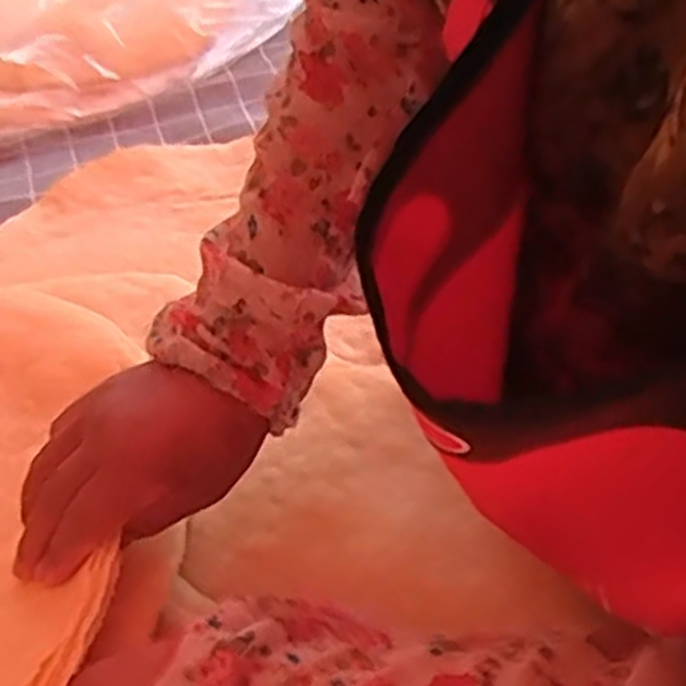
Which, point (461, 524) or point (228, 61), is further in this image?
point (228, 61)

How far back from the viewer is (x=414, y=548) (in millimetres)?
487

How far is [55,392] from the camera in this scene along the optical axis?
0.53 m

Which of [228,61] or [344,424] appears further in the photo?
[228,61]

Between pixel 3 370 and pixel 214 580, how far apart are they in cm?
19.2

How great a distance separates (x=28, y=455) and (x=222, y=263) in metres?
0.18

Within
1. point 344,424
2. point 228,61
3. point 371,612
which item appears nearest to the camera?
point 371,612

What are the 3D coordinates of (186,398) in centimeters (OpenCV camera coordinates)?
(-7.2, 2.6, 41.9)

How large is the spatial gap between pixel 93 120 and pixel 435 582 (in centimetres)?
54.1

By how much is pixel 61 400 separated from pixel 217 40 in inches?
18.16

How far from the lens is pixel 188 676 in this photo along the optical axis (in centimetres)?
34.7

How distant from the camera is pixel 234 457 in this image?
436 mm

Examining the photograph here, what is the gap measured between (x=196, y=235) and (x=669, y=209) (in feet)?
1.77

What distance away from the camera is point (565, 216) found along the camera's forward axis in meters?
0.27

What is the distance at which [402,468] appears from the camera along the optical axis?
20.45 inches

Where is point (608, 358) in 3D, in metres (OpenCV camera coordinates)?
(0.067, 0.004, 0.234)

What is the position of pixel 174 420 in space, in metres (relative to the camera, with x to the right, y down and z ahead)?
(-0.077, 0.036, 0.415)

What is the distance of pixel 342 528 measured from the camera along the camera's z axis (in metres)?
0.49

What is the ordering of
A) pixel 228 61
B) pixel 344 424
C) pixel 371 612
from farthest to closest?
pixel 228 61 > pixel 344 424 > pixel 371 612

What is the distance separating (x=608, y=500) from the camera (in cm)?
25.9

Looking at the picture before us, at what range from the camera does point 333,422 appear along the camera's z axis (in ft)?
1.73

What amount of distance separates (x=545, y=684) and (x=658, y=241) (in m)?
0.16
